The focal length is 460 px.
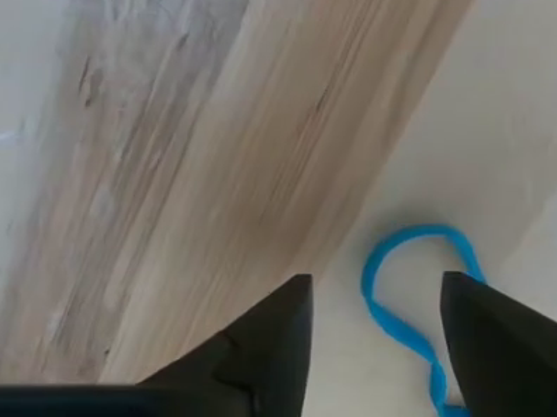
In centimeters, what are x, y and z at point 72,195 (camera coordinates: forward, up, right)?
(11.6, 0.3, -4.9)

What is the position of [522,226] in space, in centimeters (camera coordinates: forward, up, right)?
(11.4, -0.5, 6.5)

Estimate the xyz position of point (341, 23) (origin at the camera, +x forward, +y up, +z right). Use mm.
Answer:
(100, 41, 14)

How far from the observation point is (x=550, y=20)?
0.316 ft

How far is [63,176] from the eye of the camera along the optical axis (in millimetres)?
114

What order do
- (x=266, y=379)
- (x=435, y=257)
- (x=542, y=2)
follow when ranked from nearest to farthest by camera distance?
(x=266, y=379) → (x=542, y=2) → (x=435, y=257)

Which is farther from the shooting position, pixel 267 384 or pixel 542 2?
pixel 542 2

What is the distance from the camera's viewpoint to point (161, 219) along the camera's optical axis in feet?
0.38

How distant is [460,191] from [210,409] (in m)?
0.09

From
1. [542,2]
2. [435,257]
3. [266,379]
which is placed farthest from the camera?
[435,257]

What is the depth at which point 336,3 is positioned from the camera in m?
0.10

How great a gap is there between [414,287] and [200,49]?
0.08m

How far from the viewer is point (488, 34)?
9.8 centimetres

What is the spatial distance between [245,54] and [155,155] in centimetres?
3.2

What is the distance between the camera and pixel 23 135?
0.11m

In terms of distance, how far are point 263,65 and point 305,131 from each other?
17 mm

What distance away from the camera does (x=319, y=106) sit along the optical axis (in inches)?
4.17

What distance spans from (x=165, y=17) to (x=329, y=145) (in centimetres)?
4.5

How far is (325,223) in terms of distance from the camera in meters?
0.12

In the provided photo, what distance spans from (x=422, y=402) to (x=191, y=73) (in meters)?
0.11

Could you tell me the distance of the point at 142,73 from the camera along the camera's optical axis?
105 millimetres

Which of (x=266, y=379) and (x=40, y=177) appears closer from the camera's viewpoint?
(x=266, y=379)

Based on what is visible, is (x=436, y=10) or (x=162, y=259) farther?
(x=162, y=259)
